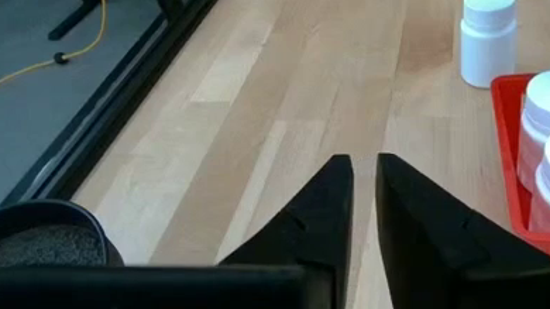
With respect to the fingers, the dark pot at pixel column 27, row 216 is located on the left.
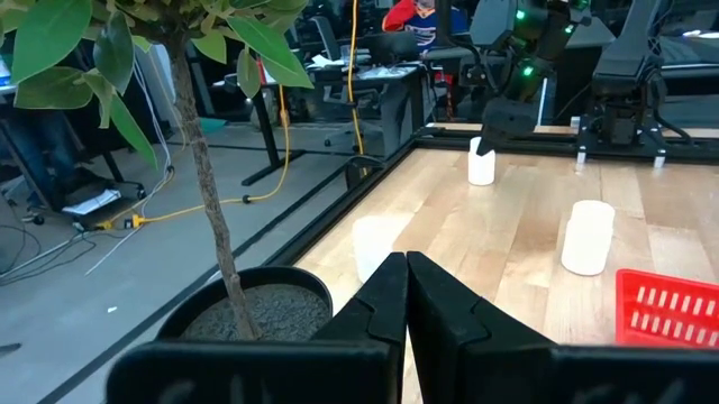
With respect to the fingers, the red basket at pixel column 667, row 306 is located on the right.
